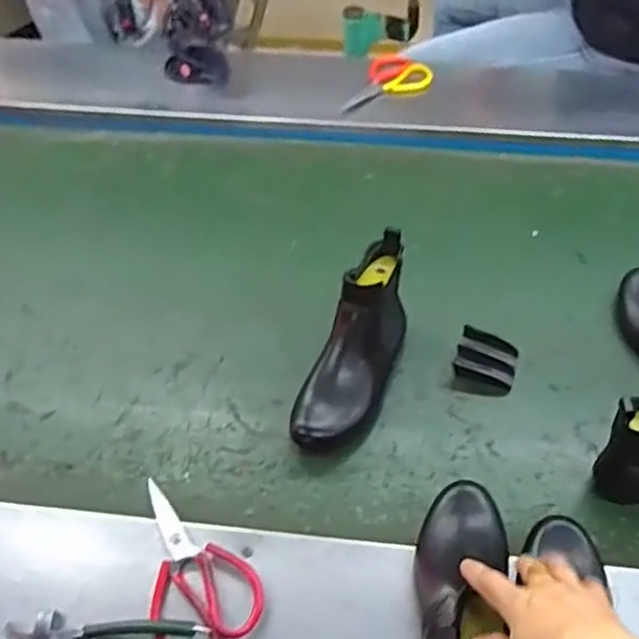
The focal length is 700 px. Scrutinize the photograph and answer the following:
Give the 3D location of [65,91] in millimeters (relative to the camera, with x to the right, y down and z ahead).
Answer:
(-559, -488, 1733)

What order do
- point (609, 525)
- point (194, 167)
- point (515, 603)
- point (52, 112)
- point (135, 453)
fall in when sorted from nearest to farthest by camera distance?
point (515, 603) < point (609, 525) < point (135, 453) < point (194, 167) < point (52, 112)

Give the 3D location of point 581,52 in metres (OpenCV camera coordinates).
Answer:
(0.484, -0.477, 1.338)

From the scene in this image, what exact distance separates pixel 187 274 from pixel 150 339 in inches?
5.41

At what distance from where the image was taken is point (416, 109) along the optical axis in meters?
1.34

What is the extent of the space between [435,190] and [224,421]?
0.54 meters

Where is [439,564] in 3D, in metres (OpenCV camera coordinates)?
(0.112, 0.228, 0.612)

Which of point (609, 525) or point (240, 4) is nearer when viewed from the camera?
point (609, 525)

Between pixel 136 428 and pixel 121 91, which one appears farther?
pixel 121 91

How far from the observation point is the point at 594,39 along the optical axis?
1333mm

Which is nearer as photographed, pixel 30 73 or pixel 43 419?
pixel 43 419

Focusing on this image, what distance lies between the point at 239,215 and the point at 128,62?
30.91 inches

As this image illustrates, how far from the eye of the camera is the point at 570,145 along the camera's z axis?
1.21 m

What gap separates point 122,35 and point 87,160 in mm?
584

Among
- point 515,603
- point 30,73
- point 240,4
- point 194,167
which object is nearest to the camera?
point 515,603

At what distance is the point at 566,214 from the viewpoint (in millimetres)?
1054

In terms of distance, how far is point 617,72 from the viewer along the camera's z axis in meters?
1.33

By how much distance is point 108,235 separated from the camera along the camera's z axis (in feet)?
3.72

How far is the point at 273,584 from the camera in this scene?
644mm

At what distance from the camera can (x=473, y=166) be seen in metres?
1.18

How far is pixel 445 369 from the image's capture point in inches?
34.15

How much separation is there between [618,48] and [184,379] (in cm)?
99.6

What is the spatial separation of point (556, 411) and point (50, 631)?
59.4 centimetres
